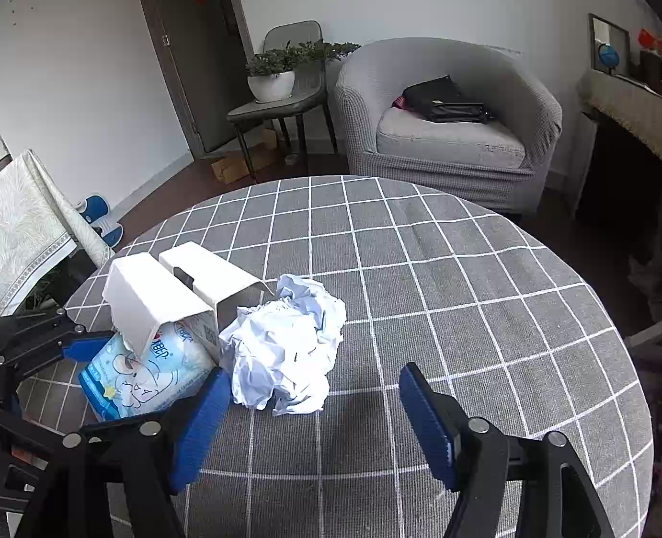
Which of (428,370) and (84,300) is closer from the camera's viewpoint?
(428,370)

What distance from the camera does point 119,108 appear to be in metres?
1.416

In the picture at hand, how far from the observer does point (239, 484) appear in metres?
0.101

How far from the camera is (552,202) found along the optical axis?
3.557 ft

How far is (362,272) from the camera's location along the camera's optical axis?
0.188 meters

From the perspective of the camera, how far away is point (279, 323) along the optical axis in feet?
0.405

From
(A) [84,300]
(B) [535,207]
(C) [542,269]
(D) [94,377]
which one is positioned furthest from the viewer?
(B) [535,207]

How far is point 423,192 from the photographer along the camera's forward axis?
0.821ft

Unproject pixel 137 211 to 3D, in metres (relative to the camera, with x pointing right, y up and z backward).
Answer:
(-1.313, 0.423, -1.676)

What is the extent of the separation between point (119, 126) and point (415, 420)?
227.6 cm

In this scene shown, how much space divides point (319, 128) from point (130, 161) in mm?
1349

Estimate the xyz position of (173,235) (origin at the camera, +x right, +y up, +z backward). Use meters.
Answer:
(-0.155, 0.035, -0.260)

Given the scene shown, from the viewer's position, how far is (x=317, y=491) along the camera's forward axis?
9.7cm

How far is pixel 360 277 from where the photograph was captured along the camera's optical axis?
18.5 cm

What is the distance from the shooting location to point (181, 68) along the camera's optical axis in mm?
1698

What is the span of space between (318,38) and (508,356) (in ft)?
5.037

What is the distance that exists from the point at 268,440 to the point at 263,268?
0.120m

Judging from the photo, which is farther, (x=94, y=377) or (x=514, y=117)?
(x=514, y=117)

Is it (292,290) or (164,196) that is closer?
(292,290)

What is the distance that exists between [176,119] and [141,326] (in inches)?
95.20

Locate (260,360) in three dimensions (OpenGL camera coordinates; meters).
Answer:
(-0.028, -0.036, -0.112)

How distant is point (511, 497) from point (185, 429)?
13.1 cm

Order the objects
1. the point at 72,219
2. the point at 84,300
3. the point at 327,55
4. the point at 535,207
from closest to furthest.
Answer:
the point at 84,300 < the point at 72,219 < the point at 535,207 < the point at 327,55
